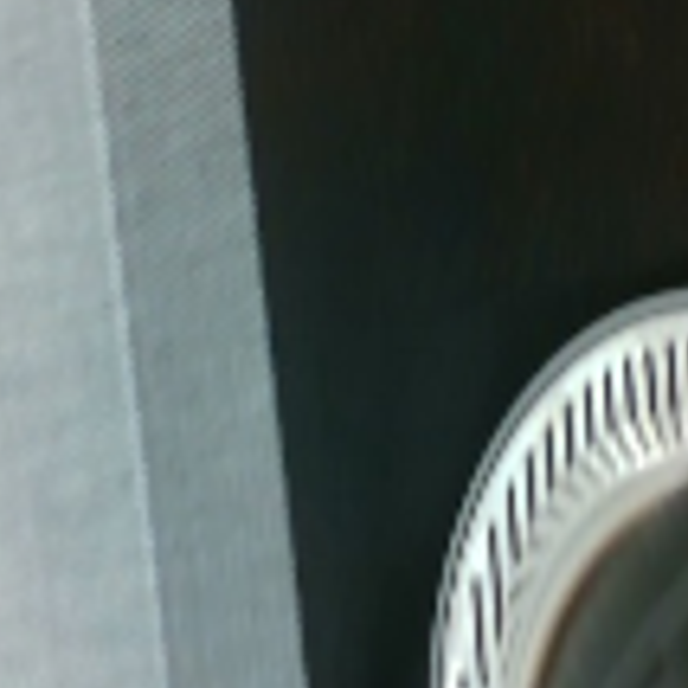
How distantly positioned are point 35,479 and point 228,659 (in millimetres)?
67

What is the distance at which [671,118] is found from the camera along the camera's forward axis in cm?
44.4

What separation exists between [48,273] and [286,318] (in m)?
0.072

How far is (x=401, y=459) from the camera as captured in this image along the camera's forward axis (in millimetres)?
454

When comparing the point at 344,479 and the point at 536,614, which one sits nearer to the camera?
the point at 536,614

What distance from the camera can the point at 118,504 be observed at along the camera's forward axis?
1.526 ft

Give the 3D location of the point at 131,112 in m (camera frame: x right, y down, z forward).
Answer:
(-0.062, -0.045, 0.462)

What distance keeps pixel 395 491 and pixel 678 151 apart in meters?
0.103

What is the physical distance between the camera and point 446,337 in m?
0.452

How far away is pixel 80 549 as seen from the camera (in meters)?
0.467

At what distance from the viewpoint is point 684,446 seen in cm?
41.8

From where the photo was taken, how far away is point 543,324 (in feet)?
1.472

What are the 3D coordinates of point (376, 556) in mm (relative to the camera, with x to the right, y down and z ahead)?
(9, 41, 455)

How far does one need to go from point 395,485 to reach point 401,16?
0.090 meters

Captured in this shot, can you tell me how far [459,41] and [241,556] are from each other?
0.118 metres

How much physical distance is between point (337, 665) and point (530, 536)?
6.7cm

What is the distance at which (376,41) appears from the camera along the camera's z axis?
45.3 cm

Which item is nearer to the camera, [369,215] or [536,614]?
[536,614]

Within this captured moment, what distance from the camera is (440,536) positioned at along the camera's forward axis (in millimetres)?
453

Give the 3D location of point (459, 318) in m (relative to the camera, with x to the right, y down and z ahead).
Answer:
(0.033, -0.005, 0.451)
